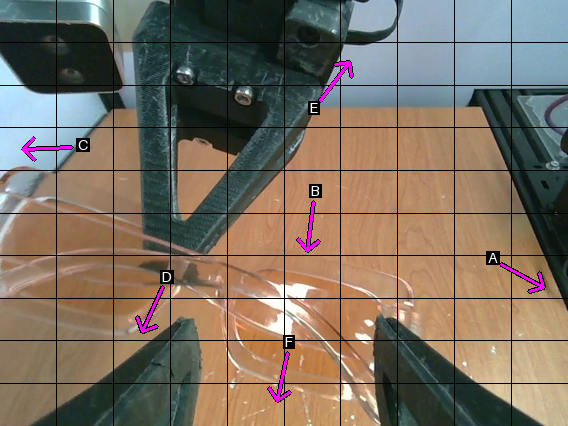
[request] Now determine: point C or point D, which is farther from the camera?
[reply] The more distant is point C.
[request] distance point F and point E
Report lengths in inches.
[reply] Around 21.7 in.
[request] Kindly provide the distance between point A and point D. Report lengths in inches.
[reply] Roughly 16.7 in.
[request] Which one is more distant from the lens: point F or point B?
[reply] Point B is the farther one.
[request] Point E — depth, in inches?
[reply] 24.4 in from the camera.
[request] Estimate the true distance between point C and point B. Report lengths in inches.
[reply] About 19.3 in, straight-line.
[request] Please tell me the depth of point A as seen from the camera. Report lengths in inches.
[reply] Approximately 14.1 in.
